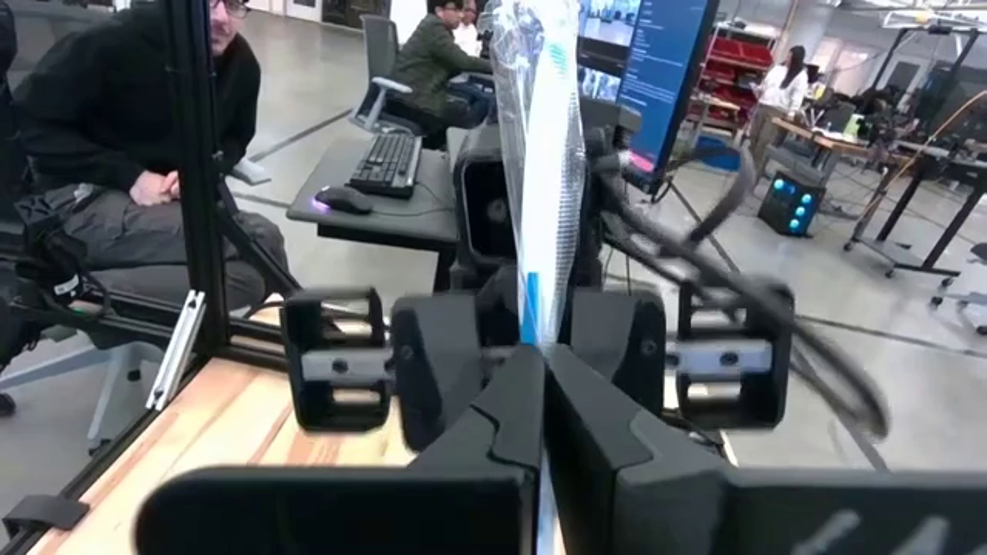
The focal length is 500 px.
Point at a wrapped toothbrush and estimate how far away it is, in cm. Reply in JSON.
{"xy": [538, 139], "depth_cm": 11.6}
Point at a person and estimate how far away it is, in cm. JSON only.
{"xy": [139, 139], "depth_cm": 125.5}
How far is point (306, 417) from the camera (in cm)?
19.6
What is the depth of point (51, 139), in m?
1.162
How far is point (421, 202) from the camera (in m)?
1.142
